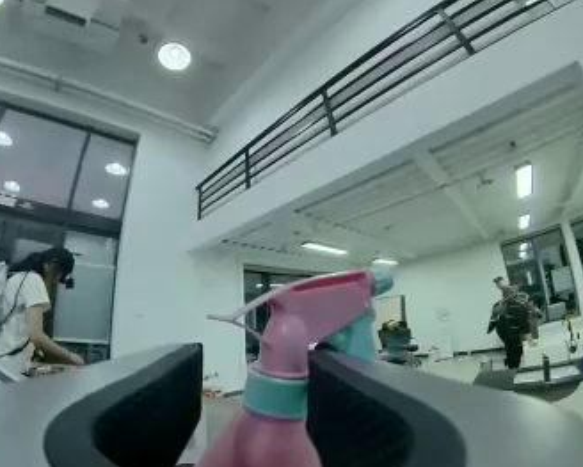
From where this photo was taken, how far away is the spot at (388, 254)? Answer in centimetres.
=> 547.2 centimetres, roughly.
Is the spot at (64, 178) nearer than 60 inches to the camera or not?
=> No
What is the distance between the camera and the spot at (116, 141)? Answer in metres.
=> About 3.795 metres from the camera.
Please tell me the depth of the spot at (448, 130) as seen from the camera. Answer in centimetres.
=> Its depth is about 189.7 centimetres.
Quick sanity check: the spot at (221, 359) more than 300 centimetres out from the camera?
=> Yes
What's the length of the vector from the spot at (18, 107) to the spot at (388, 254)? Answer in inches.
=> It comes to 286.0 inches.
